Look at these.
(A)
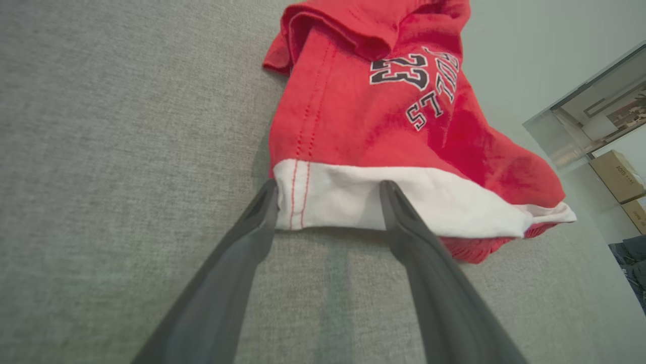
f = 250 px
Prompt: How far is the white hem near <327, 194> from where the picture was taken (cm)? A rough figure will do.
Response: 10 centimeters.

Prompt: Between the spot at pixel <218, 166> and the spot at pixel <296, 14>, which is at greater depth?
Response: The spot at pixel <296, 14>.

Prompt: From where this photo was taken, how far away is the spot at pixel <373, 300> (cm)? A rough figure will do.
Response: 11 centimeters.

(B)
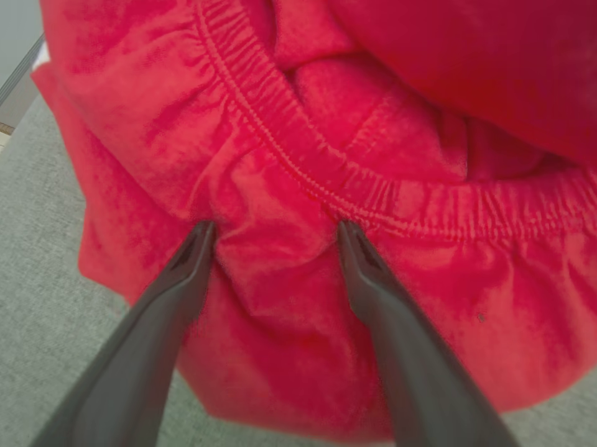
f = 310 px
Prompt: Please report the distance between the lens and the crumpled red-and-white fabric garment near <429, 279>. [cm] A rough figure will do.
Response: 10 centimeters.

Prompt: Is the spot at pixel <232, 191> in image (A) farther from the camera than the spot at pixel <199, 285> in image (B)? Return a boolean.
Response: True

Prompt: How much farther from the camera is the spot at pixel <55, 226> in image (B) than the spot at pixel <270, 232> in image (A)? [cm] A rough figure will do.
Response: 2 centimeters.

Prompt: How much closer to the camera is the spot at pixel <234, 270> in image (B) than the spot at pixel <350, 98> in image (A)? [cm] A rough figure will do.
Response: 2 centimeters.

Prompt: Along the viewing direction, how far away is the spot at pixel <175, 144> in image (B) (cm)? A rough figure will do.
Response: 9 centimeters.

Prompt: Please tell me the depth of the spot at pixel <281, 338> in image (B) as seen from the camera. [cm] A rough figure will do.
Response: 9 centimeters.

